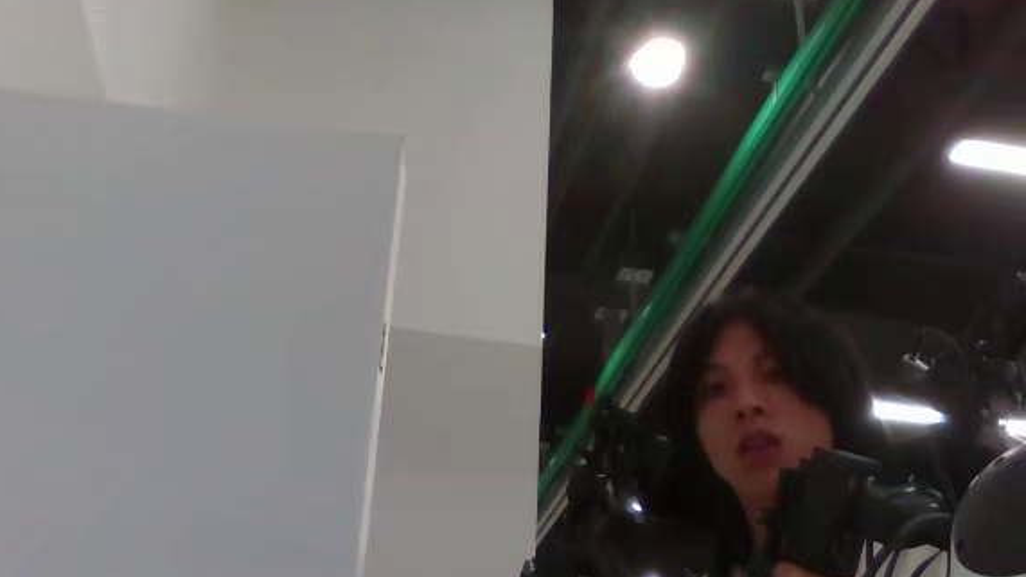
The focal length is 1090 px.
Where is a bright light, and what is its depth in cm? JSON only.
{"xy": [656, 63], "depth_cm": 373.6}
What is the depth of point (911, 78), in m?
3.745
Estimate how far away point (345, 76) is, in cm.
238.2
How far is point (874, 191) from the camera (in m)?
4.163
